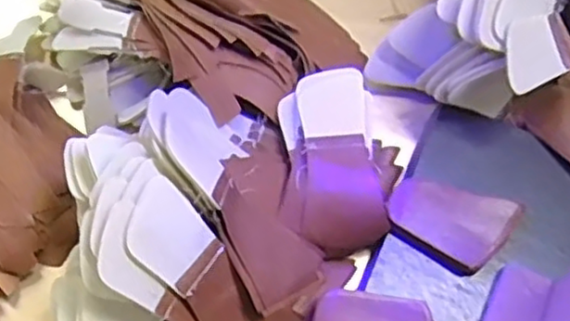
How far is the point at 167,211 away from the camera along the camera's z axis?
1.400 ft

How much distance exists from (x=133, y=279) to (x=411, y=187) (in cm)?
21.4

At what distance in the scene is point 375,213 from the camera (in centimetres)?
49.0

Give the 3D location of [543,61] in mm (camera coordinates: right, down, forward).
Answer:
(178, -68, 516)

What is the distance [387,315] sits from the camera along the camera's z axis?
0.461m

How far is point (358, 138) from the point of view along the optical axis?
0.511 metres

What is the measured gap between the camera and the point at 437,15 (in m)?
0.534

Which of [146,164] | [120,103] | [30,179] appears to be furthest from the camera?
[120,103]

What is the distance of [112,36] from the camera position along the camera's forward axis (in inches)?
20.94

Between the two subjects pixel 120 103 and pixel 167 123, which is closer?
pixel 167 123

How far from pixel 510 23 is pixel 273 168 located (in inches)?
7.45

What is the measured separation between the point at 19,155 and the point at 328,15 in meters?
0.287

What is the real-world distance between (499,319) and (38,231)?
32.0cm

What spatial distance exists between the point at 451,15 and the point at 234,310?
259 millimetres

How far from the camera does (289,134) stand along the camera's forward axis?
522mm

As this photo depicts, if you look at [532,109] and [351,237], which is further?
[532,109]

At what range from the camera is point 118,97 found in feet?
1.771

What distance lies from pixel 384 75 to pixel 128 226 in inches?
10.07

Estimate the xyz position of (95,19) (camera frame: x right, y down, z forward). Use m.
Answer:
(-0.149, -0.110, 0.534)

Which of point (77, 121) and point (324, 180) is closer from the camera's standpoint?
point (324, 180)

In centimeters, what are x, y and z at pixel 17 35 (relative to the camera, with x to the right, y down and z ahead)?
(-22.1, -10.4, 55.6)

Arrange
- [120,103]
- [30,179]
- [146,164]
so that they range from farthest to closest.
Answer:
[120,103] > [30,179] > [146,164]

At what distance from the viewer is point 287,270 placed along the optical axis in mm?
472
